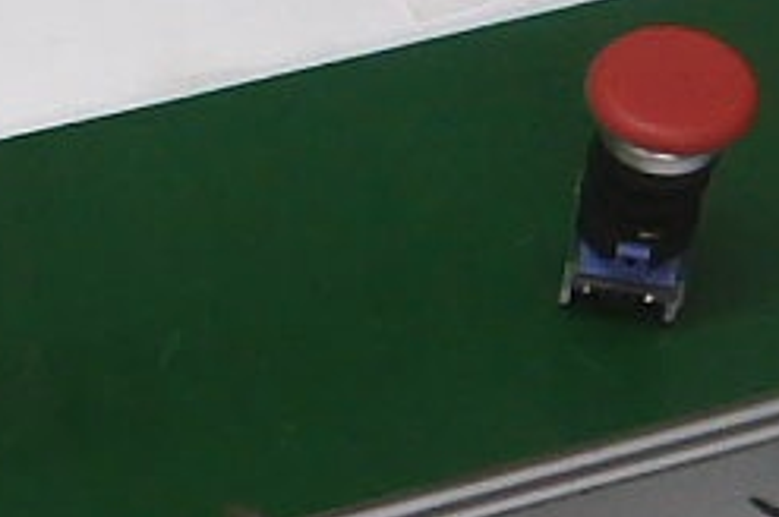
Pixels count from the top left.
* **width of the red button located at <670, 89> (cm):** 3.6
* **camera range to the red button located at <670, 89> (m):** 0.344
